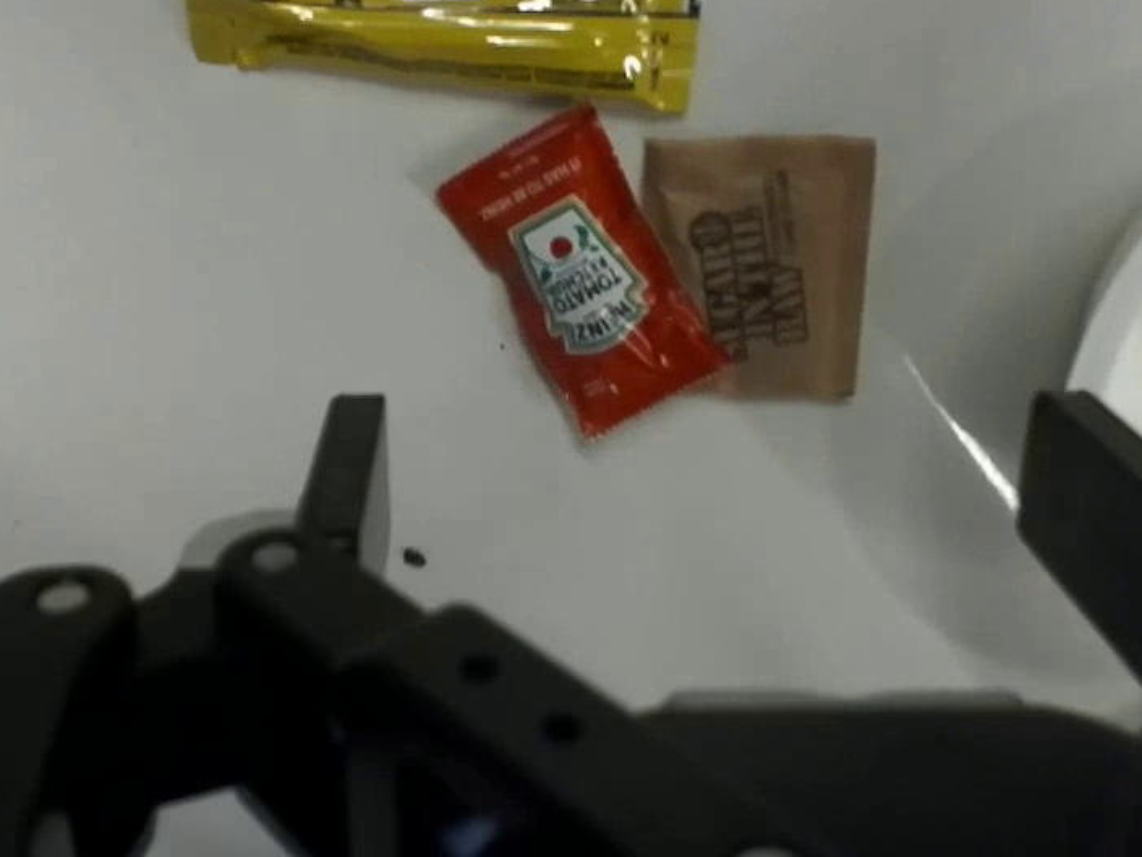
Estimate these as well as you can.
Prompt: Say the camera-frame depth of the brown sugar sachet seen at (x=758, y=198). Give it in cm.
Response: 26.2 cm

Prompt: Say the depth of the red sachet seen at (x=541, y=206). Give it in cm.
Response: 25.8 cm

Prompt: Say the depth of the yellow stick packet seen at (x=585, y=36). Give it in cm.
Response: 24.6 cm

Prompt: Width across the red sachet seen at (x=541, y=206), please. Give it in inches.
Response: 1.4 in

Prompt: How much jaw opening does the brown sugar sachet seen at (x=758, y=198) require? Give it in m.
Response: 0.043 m

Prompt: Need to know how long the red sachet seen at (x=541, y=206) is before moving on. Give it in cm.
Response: 6.9 cm

